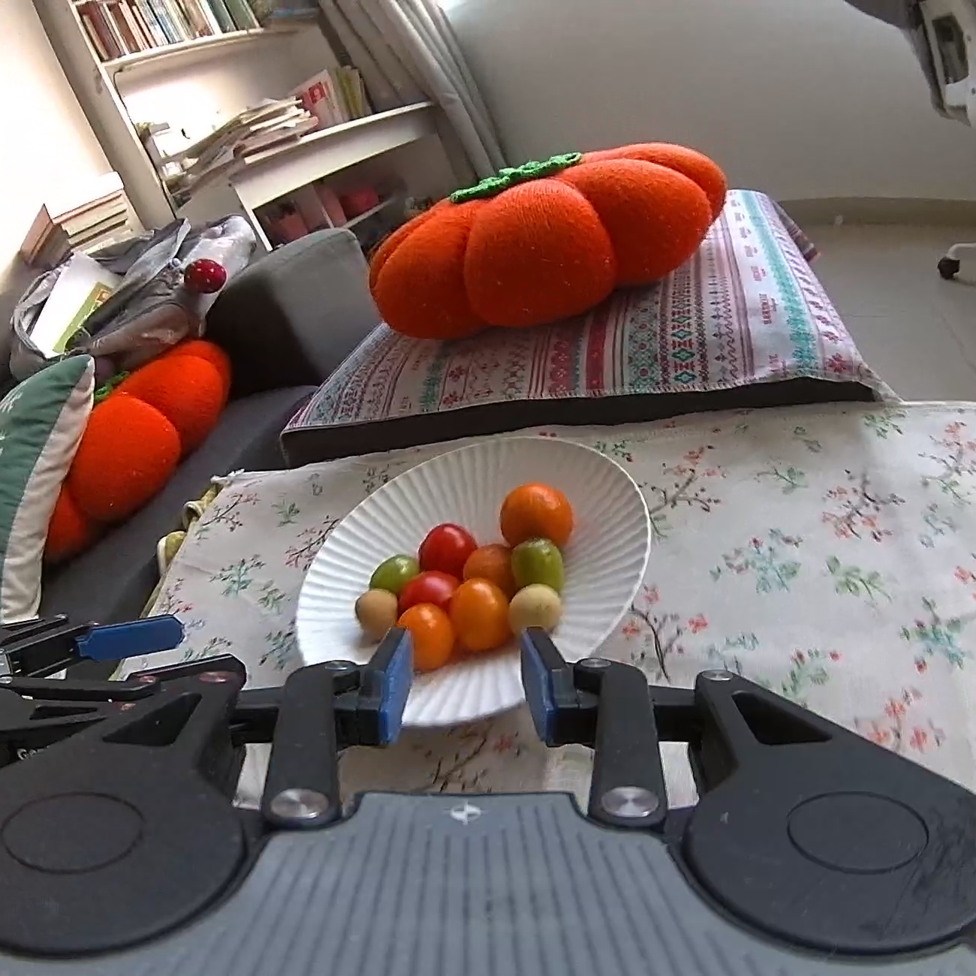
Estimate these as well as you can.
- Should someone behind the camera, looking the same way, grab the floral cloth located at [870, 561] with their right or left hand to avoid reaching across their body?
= right
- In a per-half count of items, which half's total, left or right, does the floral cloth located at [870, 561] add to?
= right
